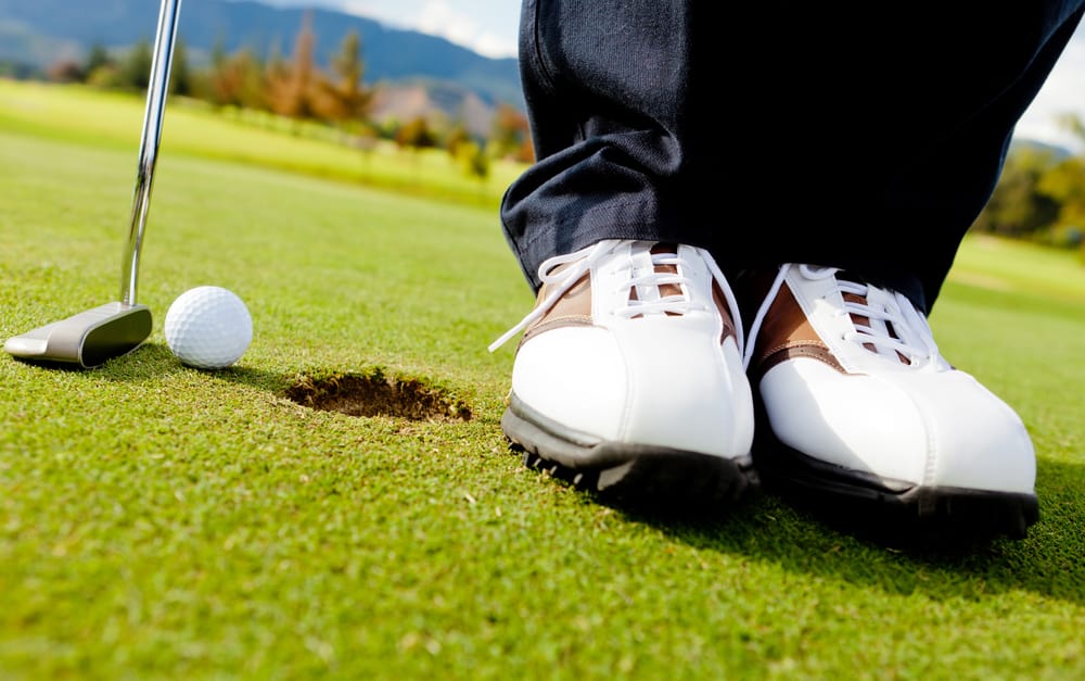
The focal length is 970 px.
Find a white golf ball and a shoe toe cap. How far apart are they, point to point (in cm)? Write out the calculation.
White golf ball: pixel (208, 327), depth: about 46.0 cm
Shoe toe cap: pixel (901, 425), depth: about 38.5 cm
Offset in the image plane: about 30.2 cm
Depth offset = 46.0 - 38.5 = 7.5 cm
Distance = sqrt(offset in the image plane^2 + depth offset^2) = sqrt(30.2^2 + 7.5^2) = 31.1 cm
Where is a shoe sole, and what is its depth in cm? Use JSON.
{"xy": [893, 497], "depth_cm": 37.5}
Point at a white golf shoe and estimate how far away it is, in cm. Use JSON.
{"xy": [881, 410], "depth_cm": 39.5}
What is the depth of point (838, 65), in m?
0.44
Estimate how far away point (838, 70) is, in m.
0.44
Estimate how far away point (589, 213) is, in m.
0.47
